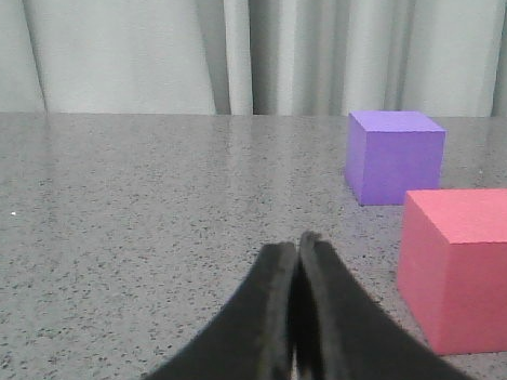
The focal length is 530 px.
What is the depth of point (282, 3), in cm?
62.5
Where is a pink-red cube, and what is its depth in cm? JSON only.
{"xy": [484, 269], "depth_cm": 23.6}
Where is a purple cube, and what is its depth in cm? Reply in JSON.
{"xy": [394, 145], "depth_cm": 39.2}
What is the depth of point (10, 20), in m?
0.588
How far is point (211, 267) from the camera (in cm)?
31.3
